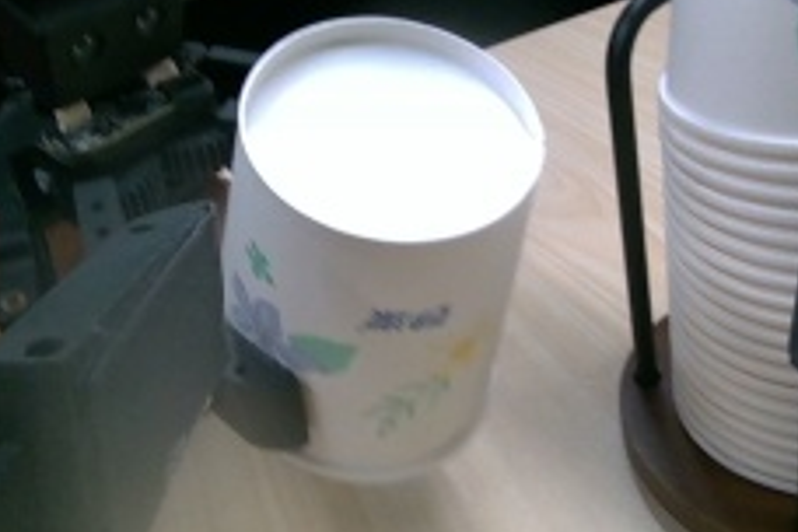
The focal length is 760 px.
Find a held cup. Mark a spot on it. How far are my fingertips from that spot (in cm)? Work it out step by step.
Where the fingertips would meet: pixel (500, 239), depth ≈ 11.2 cm
Held cup: pixel (383, 250), depth ≈ 11.8 cm
Forward = object depth − fingertip depth = 11.8 − 11.2 = 0.6 cm
Right of the fingertips ≈ -1.8 cm
Down from the fingertips ≈ 0.2 cm
Distance = √(forward² + right² + down²) = √(0.6² + (-1.8)² + 0.2²) = 1.9 cm
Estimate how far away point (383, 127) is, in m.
0.14
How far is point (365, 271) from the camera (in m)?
0.12
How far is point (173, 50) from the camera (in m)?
0.21
